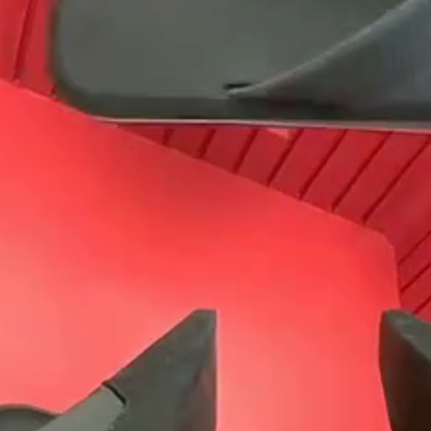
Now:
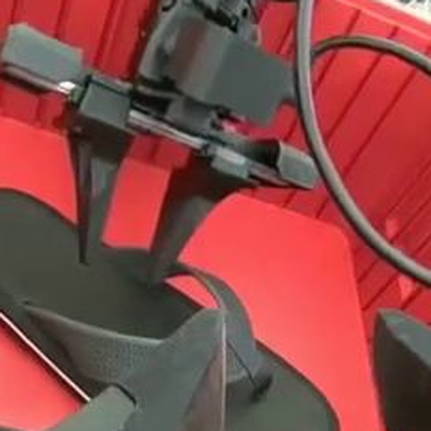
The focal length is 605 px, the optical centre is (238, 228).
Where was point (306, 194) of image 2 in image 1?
[355, 199]
